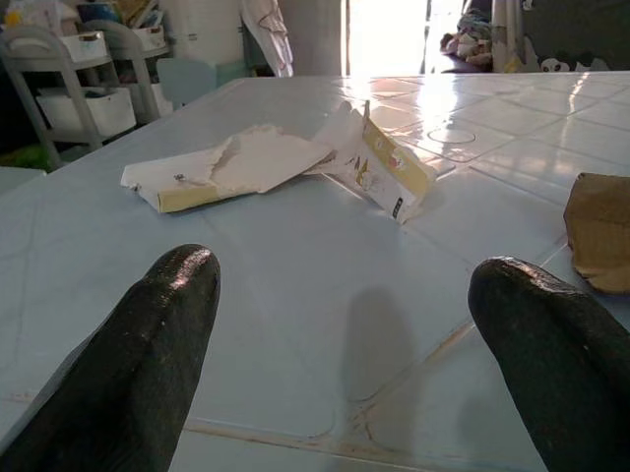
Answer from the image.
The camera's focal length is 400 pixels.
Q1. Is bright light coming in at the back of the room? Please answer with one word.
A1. Yes

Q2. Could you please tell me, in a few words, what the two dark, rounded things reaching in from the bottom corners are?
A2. The gripper's fingers

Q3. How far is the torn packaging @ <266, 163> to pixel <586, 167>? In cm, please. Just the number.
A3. 27.8

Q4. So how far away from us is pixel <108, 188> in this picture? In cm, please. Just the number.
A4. 34.7

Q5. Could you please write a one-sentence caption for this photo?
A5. Torn white and yellow packaging lies on a pale tiled surface in front of a gripper.

